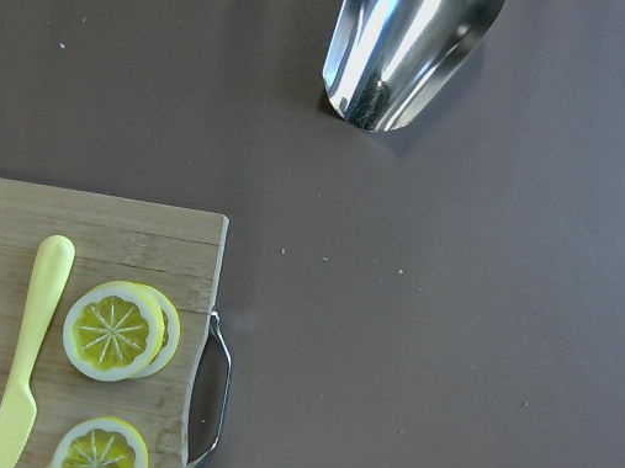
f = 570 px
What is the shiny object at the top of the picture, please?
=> A metal scoop
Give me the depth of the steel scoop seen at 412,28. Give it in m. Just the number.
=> 0.372
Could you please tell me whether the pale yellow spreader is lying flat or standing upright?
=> The pale yellow spreader is lying flat.
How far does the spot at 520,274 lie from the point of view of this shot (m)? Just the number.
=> 0.388
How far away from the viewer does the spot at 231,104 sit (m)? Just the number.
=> 0.390
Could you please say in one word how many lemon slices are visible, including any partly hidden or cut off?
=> Three
